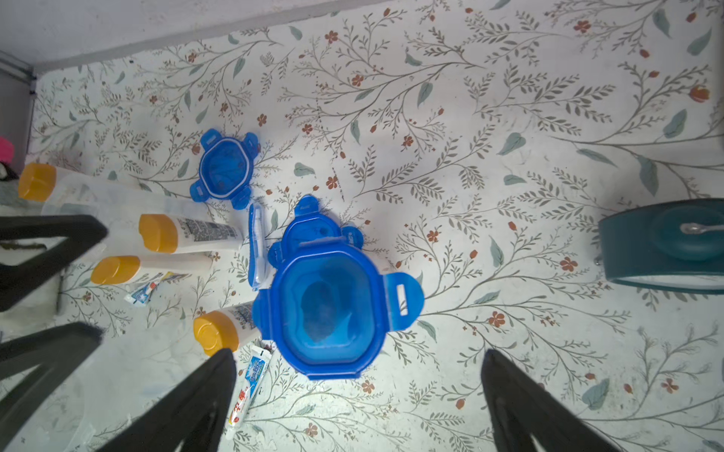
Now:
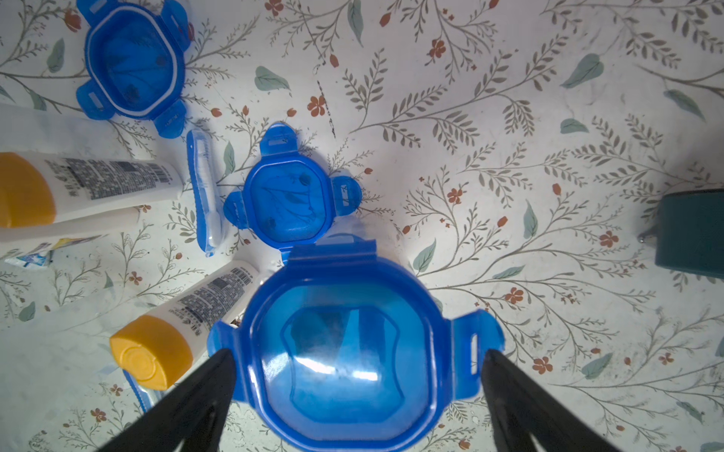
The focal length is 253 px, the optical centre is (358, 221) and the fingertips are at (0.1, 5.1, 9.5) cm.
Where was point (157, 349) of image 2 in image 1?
[220, 328]
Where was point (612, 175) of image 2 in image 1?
[555, 212]
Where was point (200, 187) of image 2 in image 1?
[254, 240]
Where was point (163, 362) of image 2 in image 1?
[222, 337]
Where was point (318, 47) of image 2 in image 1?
[333, 148]
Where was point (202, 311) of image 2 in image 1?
[247, 315]
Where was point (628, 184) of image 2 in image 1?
[570, 218]
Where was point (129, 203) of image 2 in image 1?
[211, 247]
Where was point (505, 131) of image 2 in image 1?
[463, 187]
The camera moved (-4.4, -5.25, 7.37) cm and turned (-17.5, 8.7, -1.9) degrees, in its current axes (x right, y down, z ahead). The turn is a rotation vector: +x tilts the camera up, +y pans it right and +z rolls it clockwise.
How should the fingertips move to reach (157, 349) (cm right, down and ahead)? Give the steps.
In image 1: (220, 328)
Lens distortion: small
Corrected for the turn = (220, 328) rotated by (17.5, -8.7, 1.9) degrees = (176, 246)
Disparity in y = 246 − 349 = -103 px
Pixels from centre = 246 − 221 = 25 px
Depth = (focal length × move down − pixels from centre × move ahead) ÷ disparity = (253 × (-5.25) − 25 × 7.37) ÷ (-103) = (-1328.25 − 184.25) ÷ (-103) = -1512.5 ÷ (-103) = 14.7 cm
Right of the camera ≈ -11.7 cm
Down from the camera ≈ 7.0 cm
From the fingertips = (right, down, depth) − fingertips = (-11.7, 7.0, 14.7) − (0.1, 5.1, 9.5) = (-11.8, 1.9, 5.2) cm
Would closing now pinch that exact spot? no
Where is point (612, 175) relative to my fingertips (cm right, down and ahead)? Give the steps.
In image 1: (555, 212)
Lens distortion: small
Corrected for the turn = (555, 212) rotated by (17.5, -8.7, 1.9) degrees = (509, 142)
Disparity in x = 509 − 612 = -103 px
Pixels from centre = 509 − 358 = 151 px
Depth = (focal length × move right − pixels from centre × move ahead) ÷ disparity = (253 × (-4.4) − 151 × 7.37) ÷ (-103) = (-1113.2 − 1112.87) ÷ (-103) = -2226.07 ÷ (-103) = 21.6 cm
Right of the camera ≈ 21.7 cm
Down from the camera ≈ -3.6 cm
From the fingertips = (right, down, depth) − fingertips = (21.7, -3.6, 21.6) − (0.1, 5.1, 9.5) = (21.6, -8.7, 12.1) cm
Would closing now pinch that exact spot? no
